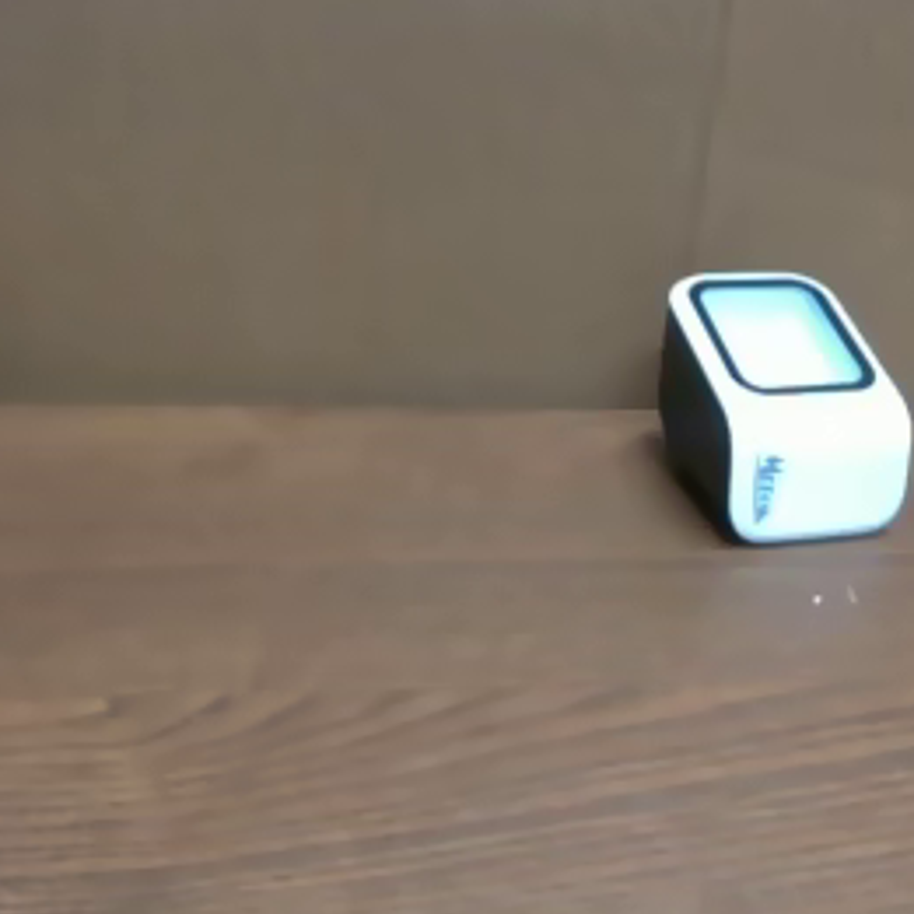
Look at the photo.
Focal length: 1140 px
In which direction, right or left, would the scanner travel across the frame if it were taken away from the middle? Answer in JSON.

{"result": "right"}

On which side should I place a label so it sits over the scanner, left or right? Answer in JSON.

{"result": "right"}

